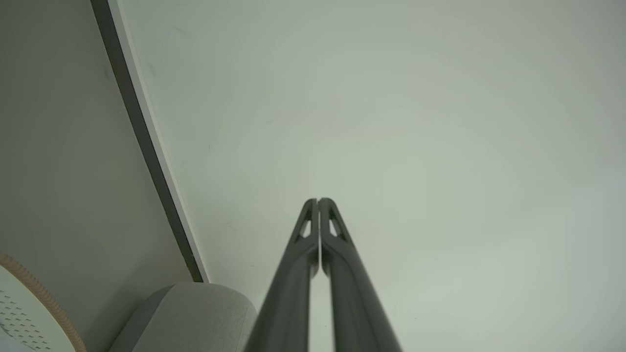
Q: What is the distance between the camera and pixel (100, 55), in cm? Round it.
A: 52
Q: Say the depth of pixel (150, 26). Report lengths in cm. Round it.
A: 51
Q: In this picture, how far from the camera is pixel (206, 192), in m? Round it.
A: 0.73
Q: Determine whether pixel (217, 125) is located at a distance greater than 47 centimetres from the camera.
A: Yes
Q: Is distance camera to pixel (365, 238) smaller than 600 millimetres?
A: No
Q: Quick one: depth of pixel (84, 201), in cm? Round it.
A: 49
